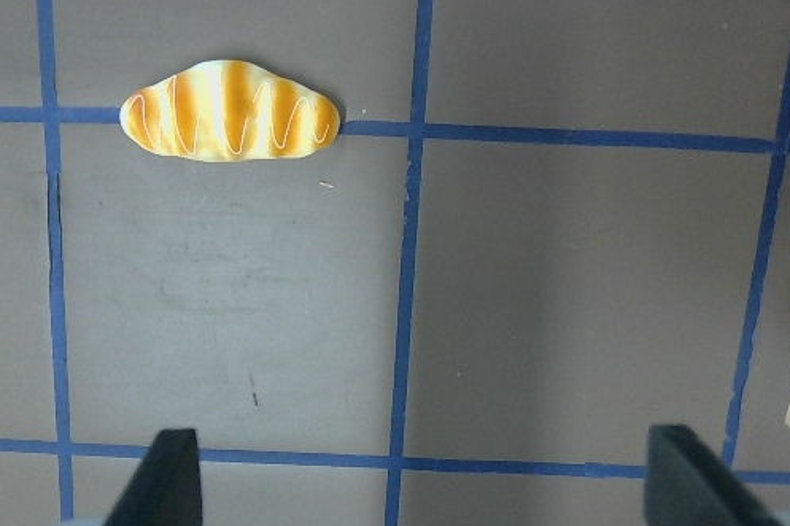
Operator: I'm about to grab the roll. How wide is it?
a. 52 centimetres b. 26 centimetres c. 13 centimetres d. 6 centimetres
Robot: d. 6 centimetres
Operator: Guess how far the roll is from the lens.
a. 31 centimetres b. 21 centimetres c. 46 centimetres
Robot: c. 46 centimetres
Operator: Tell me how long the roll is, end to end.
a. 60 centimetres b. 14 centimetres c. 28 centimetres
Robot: b. 14 centimetres
